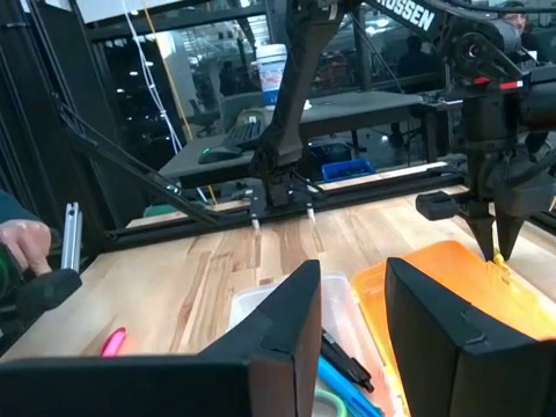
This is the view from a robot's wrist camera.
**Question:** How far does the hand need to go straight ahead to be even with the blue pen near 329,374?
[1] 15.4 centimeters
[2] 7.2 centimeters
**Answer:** 1

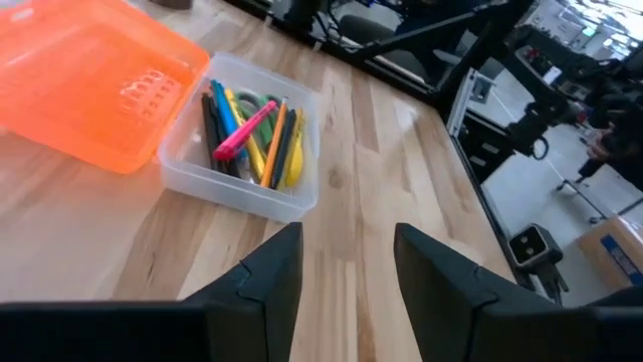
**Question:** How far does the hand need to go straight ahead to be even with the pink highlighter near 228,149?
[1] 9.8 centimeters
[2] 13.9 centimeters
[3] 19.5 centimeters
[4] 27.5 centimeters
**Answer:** 3

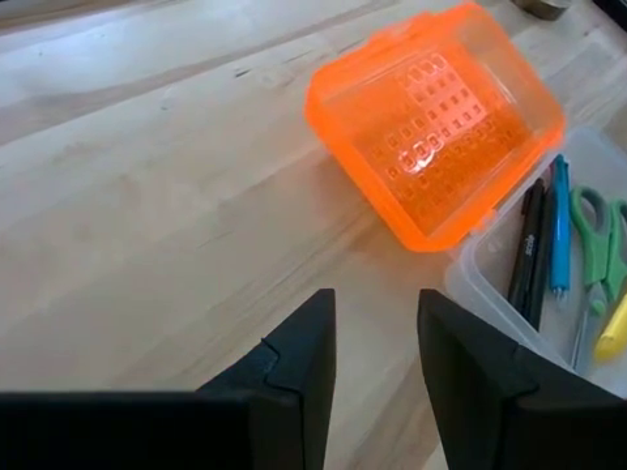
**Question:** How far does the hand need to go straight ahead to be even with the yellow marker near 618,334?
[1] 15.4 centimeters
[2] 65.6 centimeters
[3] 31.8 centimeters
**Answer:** 1

